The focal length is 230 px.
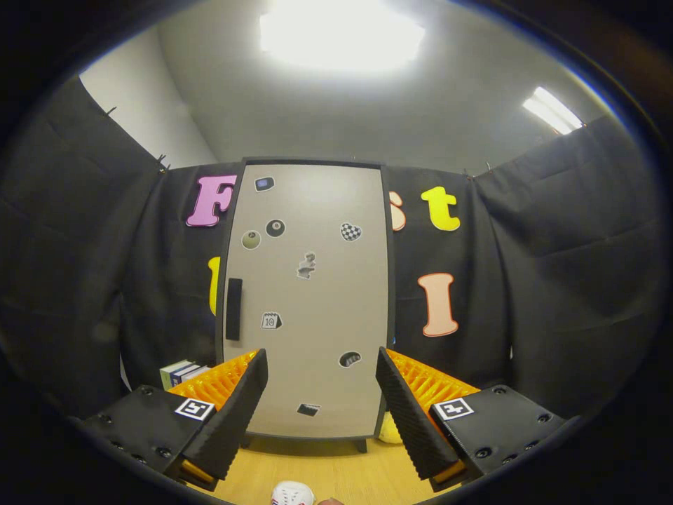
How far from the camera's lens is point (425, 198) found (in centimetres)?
100.7

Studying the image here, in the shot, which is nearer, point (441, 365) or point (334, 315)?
point (334, 315)

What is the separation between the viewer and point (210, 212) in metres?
0.957

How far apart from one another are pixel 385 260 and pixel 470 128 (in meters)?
2.108

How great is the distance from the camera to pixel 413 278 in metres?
0.887

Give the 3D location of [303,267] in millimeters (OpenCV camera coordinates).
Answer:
(-69, 36, 473)

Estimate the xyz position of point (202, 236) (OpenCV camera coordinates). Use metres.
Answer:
(-0.608, -0.093, 0.924)

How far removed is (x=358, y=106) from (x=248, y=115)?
1048 millimetres

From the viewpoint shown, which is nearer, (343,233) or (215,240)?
(343,233)

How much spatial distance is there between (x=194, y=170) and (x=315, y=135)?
1365 millimetres

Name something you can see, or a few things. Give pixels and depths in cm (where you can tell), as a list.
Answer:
- shoe cabinet (308, 294): 45.8 cm
- dark vertical handle (233, 308): 41.4 cm
- wooden floor (329, 470)

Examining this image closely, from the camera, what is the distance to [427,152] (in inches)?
78.80

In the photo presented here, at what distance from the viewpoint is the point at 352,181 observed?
543 mm

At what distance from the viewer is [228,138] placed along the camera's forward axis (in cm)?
202.1

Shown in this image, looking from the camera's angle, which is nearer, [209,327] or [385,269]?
[385,269]

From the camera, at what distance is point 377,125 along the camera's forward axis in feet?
5.924

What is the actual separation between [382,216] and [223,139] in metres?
2.424

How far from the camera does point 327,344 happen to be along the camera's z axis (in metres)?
0.434
